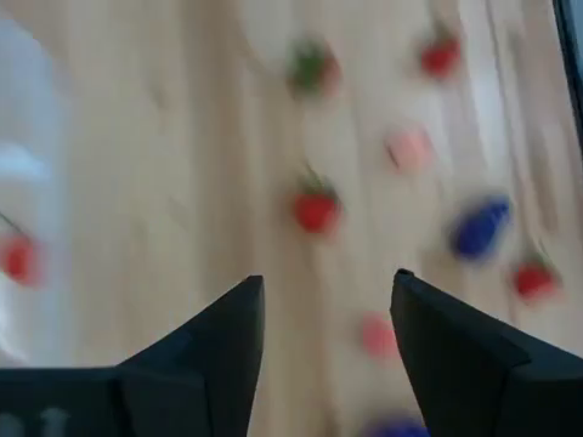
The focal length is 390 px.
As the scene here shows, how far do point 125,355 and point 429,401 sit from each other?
0.618 feet

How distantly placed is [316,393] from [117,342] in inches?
5.16

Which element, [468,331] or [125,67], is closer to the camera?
[468,331]

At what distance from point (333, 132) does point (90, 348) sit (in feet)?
0.69

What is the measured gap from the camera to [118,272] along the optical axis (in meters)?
0.22

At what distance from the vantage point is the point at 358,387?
274 mm

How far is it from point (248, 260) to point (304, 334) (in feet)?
0.21

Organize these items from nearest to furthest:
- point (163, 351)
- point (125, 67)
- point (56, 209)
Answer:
point (163, 351), point (56, 209), point (125, 67)

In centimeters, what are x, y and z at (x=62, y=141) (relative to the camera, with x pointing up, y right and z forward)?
(4.4, -13.0, 22.2)

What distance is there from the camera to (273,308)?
0.845ft

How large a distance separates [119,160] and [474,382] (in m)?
0.22

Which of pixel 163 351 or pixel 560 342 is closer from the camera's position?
pixel 163 351

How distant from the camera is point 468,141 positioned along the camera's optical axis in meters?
0.34

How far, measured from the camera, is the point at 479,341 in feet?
0.22

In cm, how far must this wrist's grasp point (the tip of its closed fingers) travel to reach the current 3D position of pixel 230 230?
15.3

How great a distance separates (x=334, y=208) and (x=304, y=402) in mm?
129

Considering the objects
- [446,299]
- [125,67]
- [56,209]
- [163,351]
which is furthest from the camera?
[125,67]

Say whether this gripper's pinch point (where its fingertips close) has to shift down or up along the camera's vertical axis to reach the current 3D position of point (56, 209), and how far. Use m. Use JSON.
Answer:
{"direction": "up", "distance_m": 0.025}

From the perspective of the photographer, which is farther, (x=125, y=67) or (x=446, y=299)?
(x=125, y=67)

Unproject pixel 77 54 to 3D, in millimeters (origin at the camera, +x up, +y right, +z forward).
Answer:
(97, -127, 231)

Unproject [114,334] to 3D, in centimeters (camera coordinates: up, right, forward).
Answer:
(-6.5, -10.0, 21.9)

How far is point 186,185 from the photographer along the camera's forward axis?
24.6 cm

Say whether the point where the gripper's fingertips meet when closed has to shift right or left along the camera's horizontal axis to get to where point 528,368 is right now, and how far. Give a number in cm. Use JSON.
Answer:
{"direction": "right", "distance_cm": 2.5}

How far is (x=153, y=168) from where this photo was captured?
24.0 centimetres

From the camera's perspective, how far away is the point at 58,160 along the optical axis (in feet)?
0.72

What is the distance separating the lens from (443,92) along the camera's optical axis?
1.119 feet

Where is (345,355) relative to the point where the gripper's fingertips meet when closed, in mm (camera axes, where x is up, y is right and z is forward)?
(-75, 28, 163)
